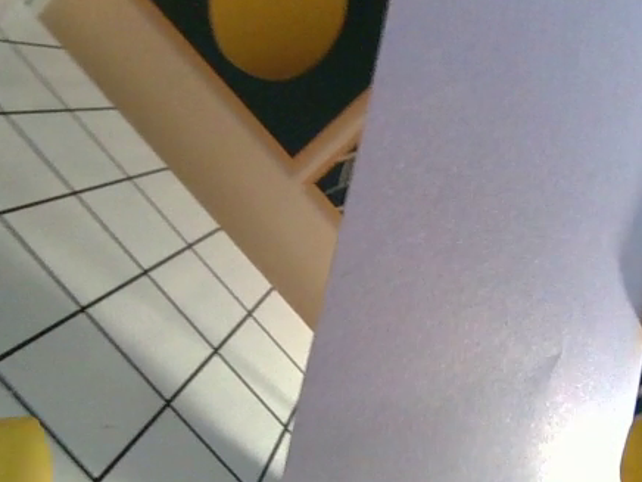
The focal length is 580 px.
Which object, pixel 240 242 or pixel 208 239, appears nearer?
pixel 208 239

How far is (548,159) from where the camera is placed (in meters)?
0.11

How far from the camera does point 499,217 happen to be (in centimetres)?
10.4

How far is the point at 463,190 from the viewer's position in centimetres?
10.1

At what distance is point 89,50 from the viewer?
2.595ft

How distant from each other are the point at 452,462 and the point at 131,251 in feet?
1.65

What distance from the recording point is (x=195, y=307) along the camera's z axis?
57.8 cm

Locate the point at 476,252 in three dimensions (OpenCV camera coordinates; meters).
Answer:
(0.027, 0.002, 0.103)

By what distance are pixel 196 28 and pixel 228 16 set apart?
1.84 inches

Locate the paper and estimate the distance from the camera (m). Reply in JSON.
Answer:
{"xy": [504, 246], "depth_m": 0.105}

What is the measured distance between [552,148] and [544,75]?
13 mm

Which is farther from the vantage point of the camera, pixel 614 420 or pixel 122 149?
pixel 122 149

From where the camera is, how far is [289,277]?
0.81 metres

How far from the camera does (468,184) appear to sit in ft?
0.33

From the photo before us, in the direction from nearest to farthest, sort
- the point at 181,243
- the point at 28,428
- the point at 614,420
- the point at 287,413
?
the point at 28,428
the point at 614,420
the point at 287,413
the point at 181,243

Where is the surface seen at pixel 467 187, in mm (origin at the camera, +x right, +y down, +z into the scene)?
(26, -9, 102)

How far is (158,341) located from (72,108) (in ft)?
1.02

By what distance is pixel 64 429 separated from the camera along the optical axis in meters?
0.38
